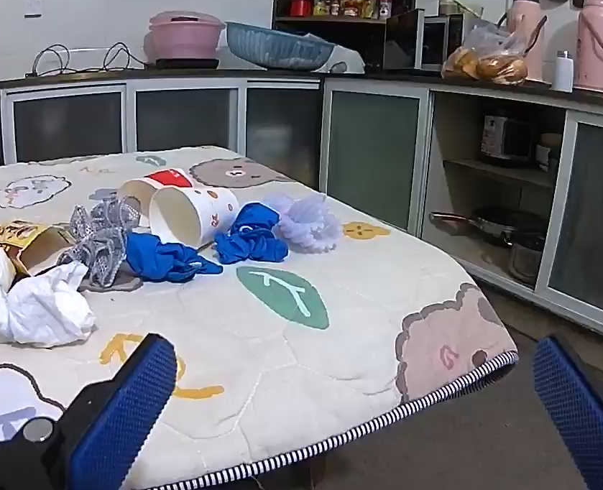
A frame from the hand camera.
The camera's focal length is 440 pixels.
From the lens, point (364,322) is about 35.9 cm away.
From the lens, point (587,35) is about 114.0 cm away.
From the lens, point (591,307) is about 104.3 cm away.
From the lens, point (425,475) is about 77.9 cm away.
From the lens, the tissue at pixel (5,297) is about 27.4 cm away.
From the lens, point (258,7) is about 215.7 cm away.
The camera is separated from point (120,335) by 29.3 cm.
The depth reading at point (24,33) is 159.6 cm.
